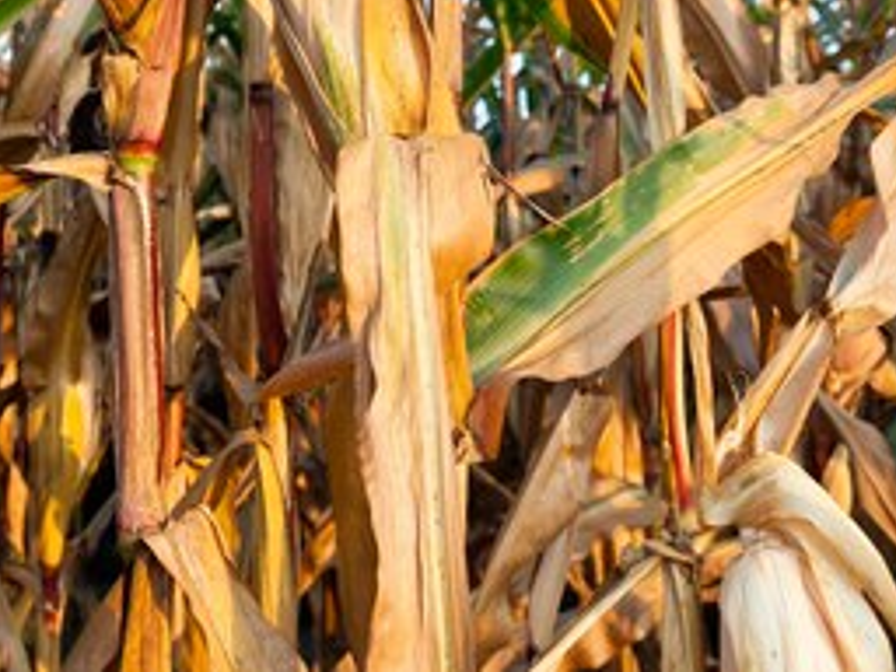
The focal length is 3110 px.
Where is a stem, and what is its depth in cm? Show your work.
Position in the image: (138, 341)
Opposite edges: (131, 148), (138, 537)
Span in pixels = √((138 − 131)² + (537 − 148)²) = 389 px
Actual span ≈ 16.8 cm
Depth = focal length × actual span / span in pixels = 3110 × 16.8 / 389 = 134.3 cm
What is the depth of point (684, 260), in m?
1.379
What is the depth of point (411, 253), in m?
1.290
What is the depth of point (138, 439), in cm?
133.7
